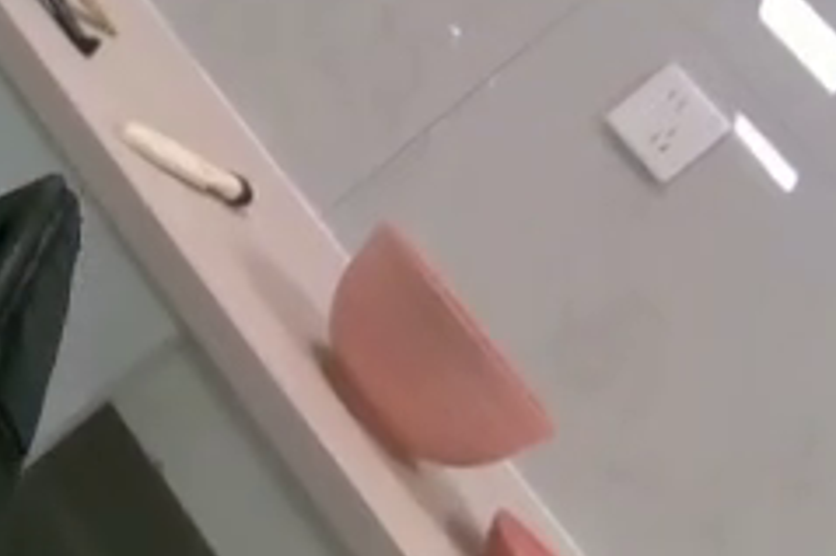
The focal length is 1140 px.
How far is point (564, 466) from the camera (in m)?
1.03
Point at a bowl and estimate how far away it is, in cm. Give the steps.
Location: (435, 358)
Edges: (340, 276), (494, 461)
Apparent size = √((494 − 340)² + (461 − 276)²) = 241 px
Physical size ≈ 12.5 cm
Distance = focal length × physical size ÷ apparent size = 1140 × 12.5 ÷ 241 = 59.1 cm
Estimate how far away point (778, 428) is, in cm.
99.3
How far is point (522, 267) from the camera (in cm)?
107.4
